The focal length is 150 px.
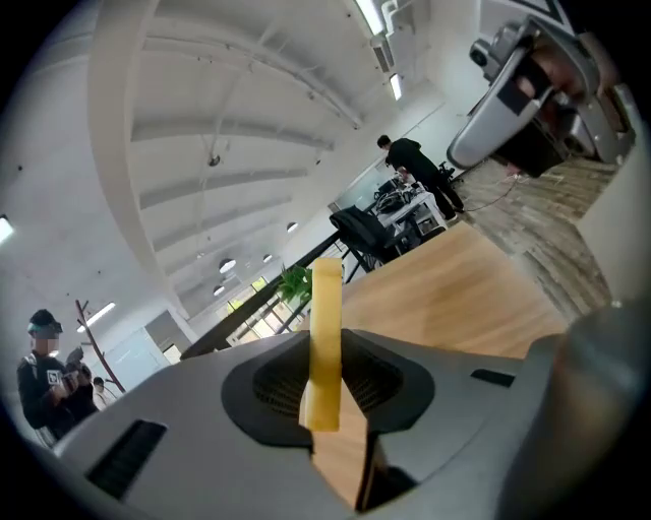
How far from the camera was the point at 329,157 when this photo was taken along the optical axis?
521.2cm

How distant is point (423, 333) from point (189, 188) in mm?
4041

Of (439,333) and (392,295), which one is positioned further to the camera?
(392,295)

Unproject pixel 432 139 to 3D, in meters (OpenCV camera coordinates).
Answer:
(3.378, -3.671, 3.441)

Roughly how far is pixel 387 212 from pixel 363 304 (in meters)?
1.561

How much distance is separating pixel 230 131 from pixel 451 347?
3.415 meters

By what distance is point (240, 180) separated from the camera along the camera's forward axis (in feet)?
11.299

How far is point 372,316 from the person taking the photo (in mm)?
402

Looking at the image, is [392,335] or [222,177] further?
[222,177]

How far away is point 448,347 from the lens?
0.179 metres

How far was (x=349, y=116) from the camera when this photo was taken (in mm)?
3281

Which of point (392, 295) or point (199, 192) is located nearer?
point (392, 295)

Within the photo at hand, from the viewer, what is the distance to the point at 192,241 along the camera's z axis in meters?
3.682

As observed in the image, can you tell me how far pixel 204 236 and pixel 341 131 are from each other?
554.0 centimetres

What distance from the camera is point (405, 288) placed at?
1.319ft

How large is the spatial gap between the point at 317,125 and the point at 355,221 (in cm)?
386.5

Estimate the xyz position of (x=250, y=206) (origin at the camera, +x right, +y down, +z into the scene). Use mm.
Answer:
(-2579, -1815, 4992)

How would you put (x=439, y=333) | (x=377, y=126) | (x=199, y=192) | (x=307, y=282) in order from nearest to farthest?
(x=439, y=333) < (x=307, y=282) < (x=199, y=192) < (x=377, y=126)

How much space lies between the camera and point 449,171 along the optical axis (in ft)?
10.968

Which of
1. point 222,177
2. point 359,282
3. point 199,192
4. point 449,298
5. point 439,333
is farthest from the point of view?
point 222,177

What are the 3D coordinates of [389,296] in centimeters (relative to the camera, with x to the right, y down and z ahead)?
(19.7, 11.6, 43.3)

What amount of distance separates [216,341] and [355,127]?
6.010 metres

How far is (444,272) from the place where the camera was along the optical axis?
1.078ft
